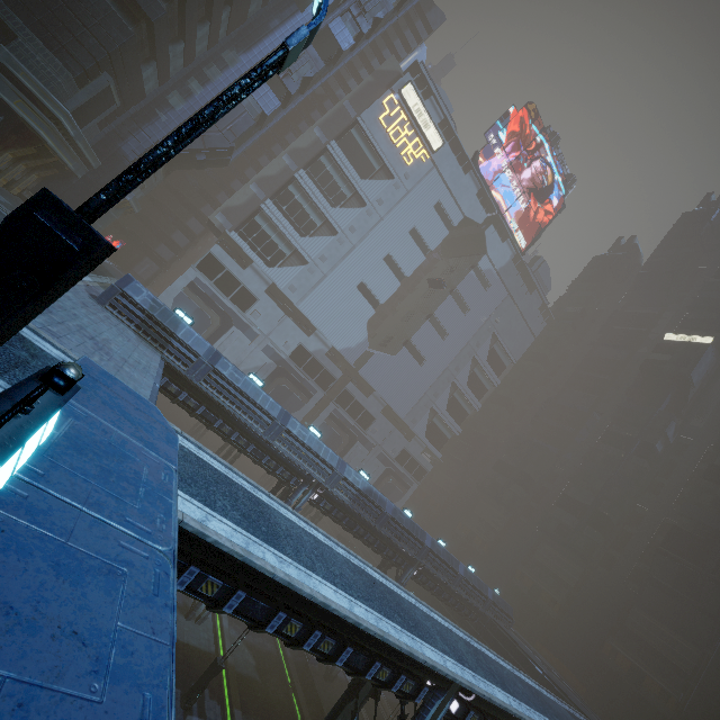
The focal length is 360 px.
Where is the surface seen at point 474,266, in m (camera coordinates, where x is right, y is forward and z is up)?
(19.57, 61.69, 16.10)

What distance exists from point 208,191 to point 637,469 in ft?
239

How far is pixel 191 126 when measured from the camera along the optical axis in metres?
3.35

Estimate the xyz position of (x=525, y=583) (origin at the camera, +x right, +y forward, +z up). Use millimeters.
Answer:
(22744, 49344, -30609)

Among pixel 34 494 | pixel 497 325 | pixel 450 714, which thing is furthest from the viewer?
pixel 497 325

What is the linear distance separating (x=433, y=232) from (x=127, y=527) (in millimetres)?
59485

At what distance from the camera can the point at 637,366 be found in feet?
204

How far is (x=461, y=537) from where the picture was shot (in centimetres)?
5991

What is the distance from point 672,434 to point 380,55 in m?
75.9

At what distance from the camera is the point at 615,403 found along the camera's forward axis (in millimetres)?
59906

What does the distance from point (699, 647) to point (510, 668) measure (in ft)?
109

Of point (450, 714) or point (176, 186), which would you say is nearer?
point (450, 714)

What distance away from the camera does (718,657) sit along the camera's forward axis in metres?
35.5

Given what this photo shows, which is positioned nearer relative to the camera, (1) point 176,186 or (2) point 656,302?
(1) point 176,186

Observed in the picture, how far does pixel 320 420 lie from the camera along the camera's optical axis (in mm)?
53062

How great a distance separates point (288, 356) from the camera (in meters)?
49.2

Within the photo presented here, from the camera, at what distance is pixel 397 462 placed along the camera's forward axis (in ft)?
199

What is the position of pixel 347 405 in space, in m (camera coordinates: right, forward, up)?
(-1.97, 54.91, -6.95)

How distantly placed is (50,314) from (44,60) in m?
21.9

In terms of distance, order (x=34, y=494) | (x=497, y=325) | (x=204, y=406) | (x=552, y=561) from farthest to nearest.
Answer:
(x=497, y=325) → (x=552, y=561) → (x=204, y=406) → (x=34, y=494)

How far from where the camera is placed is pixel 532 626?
46.3 metres

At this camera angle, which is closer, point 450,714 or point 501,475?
point 450,714

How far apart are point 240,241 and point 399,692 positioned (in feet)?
145
